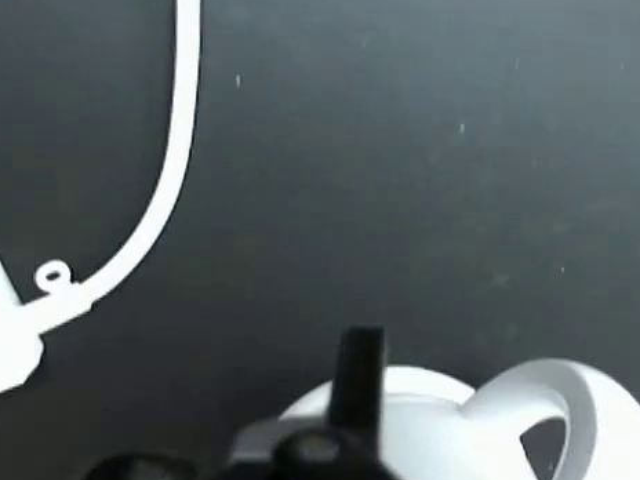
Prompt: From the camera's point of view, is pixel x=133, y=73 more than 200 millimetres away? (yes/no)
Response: Yes.

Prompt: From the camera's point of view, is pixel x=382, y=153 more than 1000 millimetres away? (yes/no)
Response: No.

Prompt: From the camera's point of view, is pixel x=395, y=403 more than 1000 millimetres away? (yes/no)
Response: No.

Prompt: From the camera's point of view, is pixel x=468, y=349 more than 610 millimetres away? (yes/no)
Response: No.

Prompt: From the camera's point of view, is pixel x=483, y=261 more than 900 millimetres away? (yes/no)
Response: No.

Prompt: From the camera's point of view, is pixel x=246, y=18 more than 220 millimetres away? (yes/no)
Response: Yes.

